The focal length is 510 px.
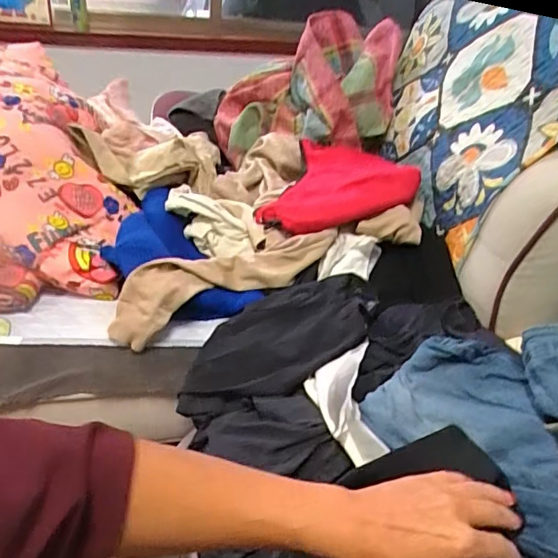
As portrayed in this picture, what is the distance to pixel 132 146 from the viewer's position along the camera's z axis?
48.32 inches

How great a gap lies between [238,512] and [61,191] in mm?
762

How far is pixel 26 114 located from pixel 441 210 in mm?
818

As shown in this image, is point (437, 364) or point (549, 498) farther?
point (437, 364)

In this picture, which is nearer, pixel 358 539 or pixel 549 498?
pixel 358 539

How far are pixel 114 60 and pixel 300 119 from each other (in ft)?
5.259

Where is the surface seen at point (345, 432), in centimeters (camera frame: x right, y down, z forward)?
(7.8, 18.1, 60.5)

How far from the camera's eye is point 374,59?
1162 millimetres

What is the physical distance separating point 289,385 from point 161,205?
1.556 feet

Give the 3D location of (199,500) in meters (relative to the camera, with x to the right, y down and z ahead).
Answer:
(-0.053, 0.148, 0.341)

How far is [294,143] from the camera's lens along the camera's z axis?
1193 millimetres

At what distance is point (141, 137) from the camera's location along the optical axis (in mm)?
1237

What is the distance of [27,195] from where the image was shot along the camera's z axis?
35.92 inches

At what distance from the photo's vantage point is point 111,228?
960 millimetres

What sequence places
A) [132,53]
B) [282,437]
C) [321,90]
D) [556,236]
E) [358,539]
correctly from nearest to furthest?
[358,539] → [282,437] → [556,236] → [321,90] → [132,53]

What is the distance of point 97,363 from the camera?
2.550 feet

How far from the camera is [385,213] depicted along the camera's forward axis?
948 millimetres

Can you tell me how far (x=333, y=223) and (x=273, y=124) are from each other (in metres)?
0.433

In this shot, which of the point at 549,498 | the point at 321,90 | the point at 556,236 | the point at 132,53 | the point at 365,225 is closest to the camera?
the point at 549,498

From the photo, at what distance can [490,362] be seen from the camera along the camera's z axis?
0.629 metres

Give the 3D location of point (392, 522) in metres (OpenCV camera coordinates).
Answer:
(0.085, 0.181, 0.382)

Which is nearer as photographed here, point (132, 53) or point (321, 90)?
point (321, 90)

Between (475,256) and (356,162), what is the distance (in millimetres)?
355
